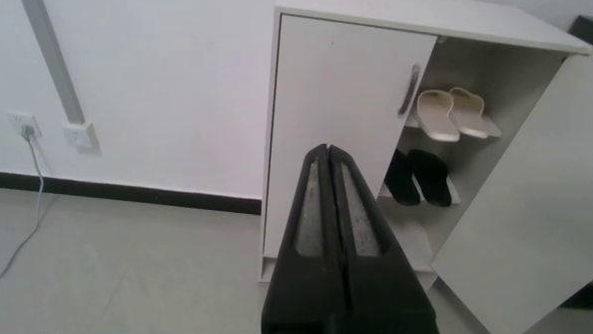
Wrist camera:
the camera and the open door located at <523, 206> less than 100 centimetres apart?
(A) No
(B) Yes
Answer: (B) Yes
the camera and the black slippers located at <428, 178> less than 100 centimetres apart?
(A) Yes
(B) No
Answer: (A) Yes
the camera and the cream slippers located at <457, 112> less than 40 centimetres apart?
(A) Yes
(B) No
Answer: (B) No
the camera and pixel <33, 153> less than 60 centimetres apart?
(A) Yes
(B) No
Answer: (B) No
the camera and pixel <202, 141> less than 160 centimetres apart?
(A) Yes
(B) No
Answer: (A) Yes
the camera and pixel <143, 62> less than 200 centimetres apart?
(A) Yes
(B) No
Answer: (A) Yes
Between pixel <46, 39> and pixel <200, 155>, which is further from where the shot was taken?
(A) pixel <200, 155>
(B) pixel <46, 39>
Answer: (A) pixel <200, 155>
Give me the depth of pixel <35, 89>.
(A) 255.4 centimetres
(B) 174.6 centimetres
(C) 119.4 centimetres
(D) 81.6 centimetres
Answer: (D) 81.6 centimetres
